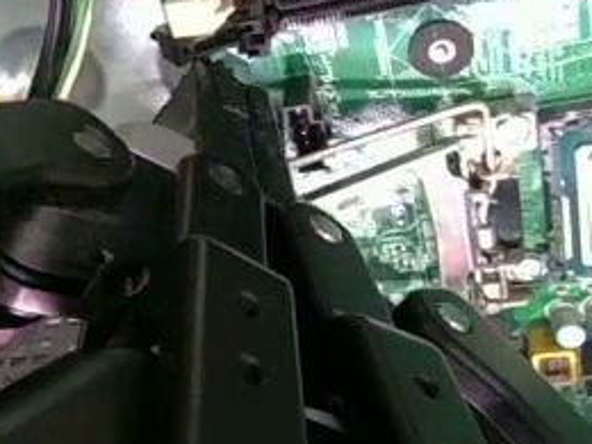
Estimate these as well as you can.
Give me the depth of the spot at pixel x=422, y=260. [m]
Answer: 0.209 m
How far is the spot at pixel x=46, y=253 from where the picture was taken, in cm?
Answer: 11.0 cm
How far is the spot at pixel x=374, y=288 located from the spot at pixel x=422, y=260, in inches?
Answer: 3.3 in
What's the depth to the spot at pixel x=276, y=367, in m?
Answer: 0.089 m
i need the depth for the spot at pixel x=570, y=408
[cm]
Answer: 12.1 cm
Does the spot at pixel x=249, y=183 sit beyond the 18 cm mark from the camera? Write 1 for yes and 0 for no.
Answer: 0
